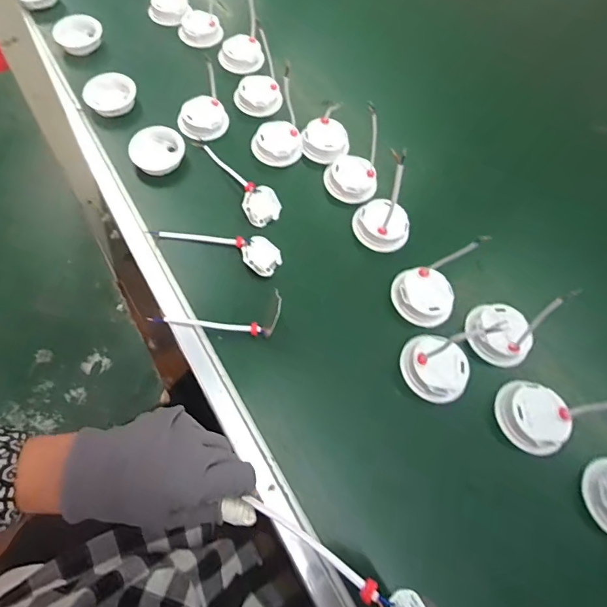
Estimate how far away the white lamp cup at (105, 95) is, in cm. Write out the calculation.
Edge pixels: (81, 95), (136, 95)
Actual span ≈ 8.2 cm
Apparent span = 136 − 81 = 55 px
Focal length ≈ 430 px
Depth = focal length × actual span ÷ apparent span = 430 × 8.2 ÷ 55 = 64.1 cm
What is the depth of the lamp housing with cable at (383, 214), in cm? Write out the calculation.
Edge pixels: (392, 153), (399, 250)
Actual span ≈ 11.6 cm
Apparent span = √((399 − 392)² + (250 − 153)²) = 97 px
Depth = focal length × actual span ÷ apparent span = 430 × 11.6 ÷ 97 = 51.4 cm
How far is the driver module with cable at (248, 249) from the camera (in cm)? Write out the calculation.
Edge pixels: (156, 231), (274, 274)
Actual span ≈ 15.8 cm
Apparent span = √((274 − 156)² + (274 − 231)²) = 126 px
Depth = focal length × actual span ÷ apparent span = 430 × 15.8 ÷ 126 = 53.9 cm
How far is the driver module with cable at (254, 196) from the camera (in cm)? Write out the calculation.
Edge pixels: (206, 144), (262, 228)
Actual span ≈ 13.8 cm
Apparent span = √((262 − 206)² + (228 − 144)²) = 101 px
Depth = focal length × actual span ÷ apparent span = 430 × 13.8 ÷ 101 = 58.8 cm
